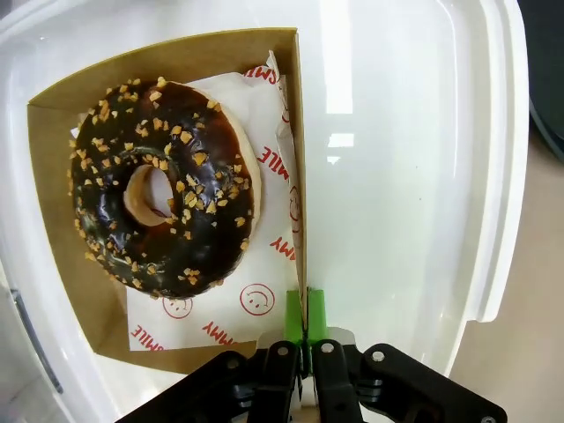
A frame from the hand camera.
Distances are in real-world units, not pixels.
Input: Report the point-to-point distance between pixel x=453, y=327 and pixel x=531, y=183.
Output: around 8.7 centimeters
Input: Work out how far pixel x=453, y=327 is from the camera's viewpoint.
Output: around 14.2 centimeters
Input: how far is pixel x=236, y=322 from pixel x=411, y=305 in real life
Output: around 9.2 centimeters
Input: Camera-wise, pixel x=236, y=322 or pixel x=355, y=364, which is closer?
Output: pixel x=355, y=364
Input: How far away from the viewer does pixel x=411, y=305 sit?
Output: around 15.3 centimeters
